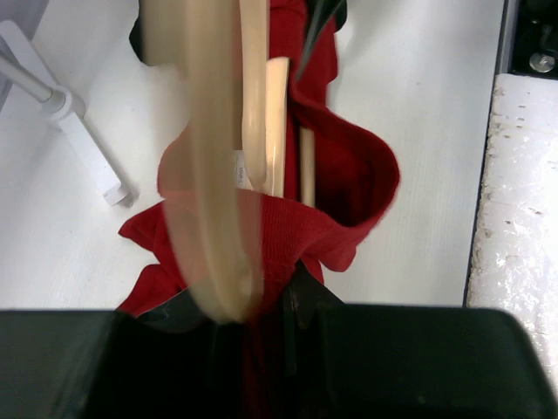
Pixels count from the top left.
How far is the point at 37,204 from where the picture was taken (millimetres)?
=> ~482mm
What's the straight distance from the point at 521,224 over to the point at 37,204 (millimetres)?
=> ~636mm
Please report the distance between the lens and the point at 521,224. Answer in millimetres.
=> ~396mm
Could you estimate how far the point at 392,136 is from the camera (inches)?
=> ~17.3in
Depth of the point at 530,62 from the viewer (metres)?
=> ~0.433m
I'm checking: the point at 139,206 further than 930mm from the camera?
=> no
